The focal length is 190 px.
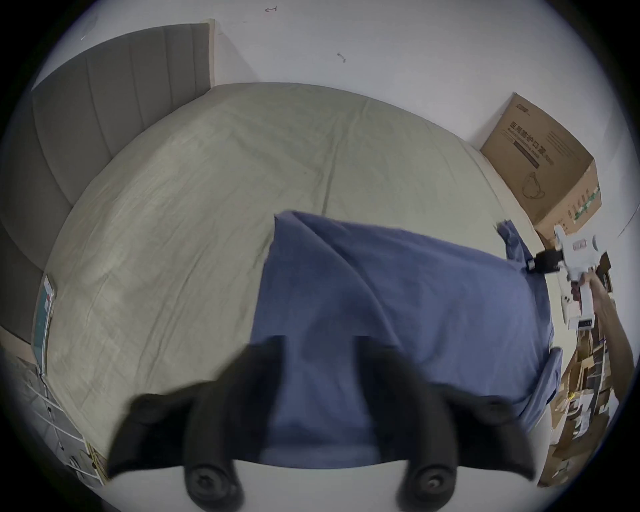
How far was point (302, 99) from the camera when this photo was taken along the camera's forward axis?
17.80 inches

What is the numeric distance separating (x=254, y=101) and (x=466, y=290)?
0.65 m

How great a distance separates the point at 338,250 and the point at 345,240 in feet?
0.05

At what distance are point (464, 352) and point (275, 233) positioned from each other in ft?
0.81

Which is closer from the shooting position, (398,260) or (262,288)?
(262,288)

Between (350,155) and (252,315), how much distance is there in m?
0.29

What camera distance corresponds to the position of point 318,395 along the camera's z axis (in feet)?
0.40

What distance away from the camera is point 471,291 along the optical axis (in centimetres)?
19.1

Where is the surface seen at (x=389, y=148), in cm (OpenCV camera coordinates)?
(14.8, -23.3, 34.8)

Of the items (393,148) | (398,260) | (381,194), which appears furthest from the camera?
(393,148)

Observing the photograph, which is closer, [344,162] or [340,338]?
[340,338]

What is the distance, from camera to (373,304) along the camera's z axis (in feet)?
0.52

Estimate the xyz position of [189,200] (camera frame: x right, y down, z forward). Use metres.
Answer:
(-0.165, -0.071, 0.195)

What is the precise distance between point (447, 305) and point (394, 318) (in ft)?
0.24

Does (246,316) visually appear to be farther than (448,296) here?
No

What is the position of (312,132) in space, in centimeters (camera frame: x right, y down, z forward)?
(-1.6, -24.4, 32.2)

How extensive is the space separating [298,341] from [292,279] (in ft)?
0.17

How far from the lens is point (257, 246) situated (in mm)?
180

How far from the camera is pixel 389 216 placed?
0.771 ft

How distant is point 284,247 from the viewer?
17.9 centimetres

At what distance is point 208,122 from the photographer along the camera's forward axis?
311 millimetres

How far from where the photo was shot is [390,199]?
0.25m

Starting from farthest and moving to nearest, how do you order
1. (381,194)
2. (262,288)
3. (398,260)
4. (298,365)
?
(381,194) → (398,260) → (262,288) → (298,365)
